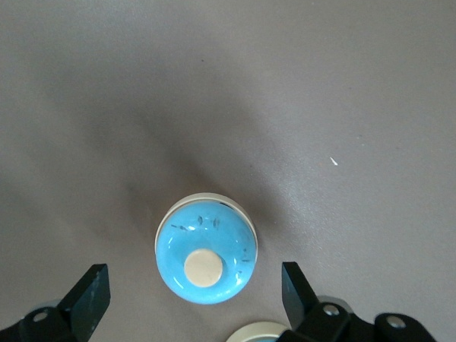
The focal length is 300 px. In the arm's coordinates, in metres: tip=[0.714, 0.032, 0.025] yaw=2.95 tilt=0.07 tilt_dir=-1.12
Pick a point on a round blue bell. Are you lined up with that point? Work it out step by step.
Round blue bell: pixel (207, 248)
Going straight down, the gripper lands at: (195, 267)
Error right in the image ~ 0.007 m
Error up in the image ~ 0.015 m
Image right, in the arm's axes = (cos(yaw), sin(yaw)) = (cos(2.95), sin(2.95)) = (-0.982, 0.190)
Image up, in the arm's axes = (-sin(yaw), cos(yaw)) = (-0.190, -0.982)
Move = error right * image right + error up * image up = 0.007 * (-0.982, 0.190) + 0.015 * (-0.190, -0.982) = (-0.010, -0.013) m
New position = tip + move = (0.714, 0.032) + (-0.010, -0.013) = (0.704, 0.019) m
Distance to move = sqrt((-0.010)**2 + (-0.013)**2) = 0.016 m
Lined up (within 0.02 m)? 0.016 < 0.02, so yes
